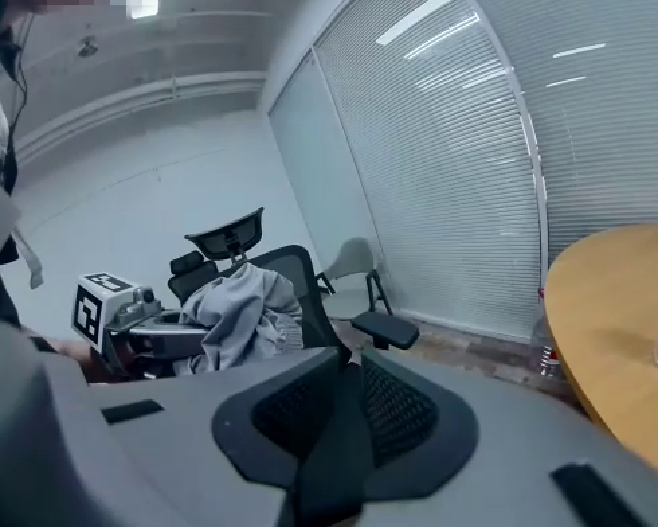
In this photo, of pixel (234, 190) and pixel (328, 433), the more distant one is pixel (234, 190).
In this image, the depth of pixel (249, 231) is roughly 88.3 cm.
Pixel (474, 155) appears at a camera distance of 75.5 cm.
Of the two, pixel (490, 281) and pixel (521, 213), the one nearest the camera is pixel (521, 213).
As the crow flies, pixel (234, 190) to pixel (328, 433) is 235.2 cm.
